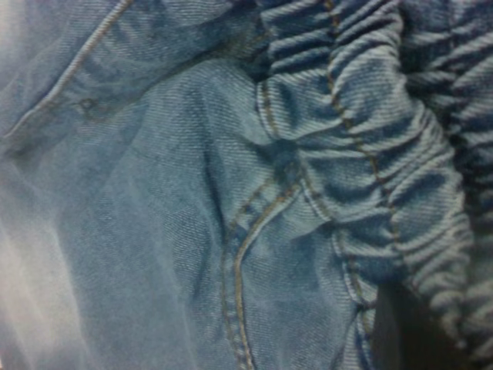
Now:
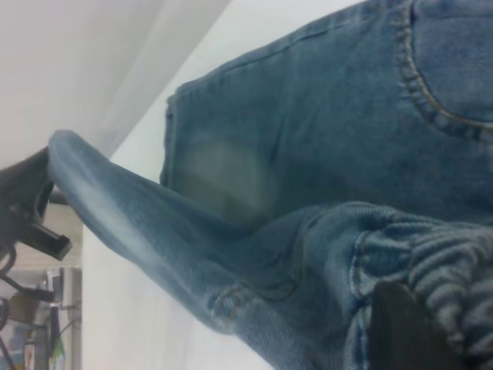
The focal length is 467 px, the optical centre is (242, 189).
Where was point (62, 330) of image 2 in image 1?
out of view
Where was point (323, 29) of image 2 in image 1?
out of view
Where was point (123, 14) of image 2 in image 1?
out of view
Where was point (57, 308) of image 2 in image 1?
out of view
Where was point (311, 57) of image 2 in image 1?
out of view
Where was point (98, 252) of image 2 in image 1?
out of view
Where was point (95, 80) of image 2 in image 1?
out of view
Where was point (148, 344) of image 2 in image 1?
out of view
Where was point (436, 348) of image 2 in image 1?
on the gripper
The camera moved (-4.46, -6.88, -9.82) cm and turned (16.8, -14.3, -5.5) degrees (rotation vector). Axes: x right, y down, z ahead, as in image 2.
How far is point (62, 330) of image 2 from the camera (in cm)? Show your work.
Same point in image 1: out of view, so can't triangulate
Depth: about 170.6 cm
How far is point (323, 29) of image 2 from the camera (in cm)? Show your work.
Same point in image 1: out of view, so can't triangulate
Depth: about 32.0 cm
